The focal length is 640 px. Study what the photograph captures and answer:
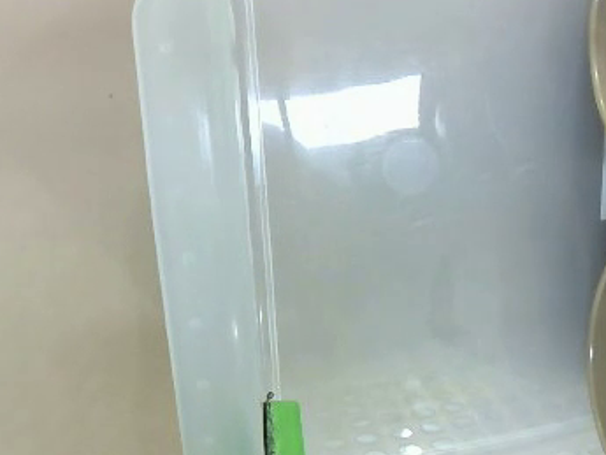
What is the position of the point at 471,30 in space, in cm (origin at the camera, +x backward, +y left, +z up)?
(-17.7, -5.0, 5.7)

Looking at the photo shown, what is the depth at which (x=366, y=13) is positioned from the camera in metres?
0.174

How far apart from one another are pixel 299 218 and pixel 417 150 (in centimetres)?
4.0

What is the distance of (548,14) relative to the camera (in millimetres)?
177

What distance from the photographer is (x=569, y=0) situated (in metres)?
0.177

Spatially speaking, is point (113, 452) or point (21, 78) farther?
point (113, 452)

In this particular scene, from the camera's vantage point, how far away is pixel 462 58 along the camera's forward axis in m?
0.179

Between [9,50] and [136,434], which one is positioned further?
[136,434]

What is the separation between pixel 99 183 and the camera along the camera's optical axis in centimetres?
18.9

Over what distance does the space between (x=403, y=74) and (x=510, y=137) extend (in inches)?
1.52

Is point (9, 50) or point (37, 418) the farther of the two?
point (37, 418)

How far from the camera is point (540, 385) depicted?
0.678 ft

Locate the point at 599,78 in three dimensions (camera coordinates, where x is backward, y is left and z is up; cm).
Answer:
(-16.0, -8.2, 4.1)

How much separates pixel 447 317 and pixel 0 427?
164 mm

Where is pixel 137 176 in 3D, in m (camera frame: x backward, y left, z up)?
(-0.189, 0.050, 0.016)

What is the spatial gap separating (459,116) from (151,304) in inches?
4.42

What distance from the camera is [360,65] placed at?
0.178 metres

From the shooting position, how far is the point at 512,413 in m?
0.209

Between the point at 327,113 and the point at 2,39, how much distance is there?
103mm

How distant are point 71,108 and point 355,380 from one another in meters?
0.126

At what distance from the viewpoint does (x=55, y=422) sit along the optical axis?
0.686 feet
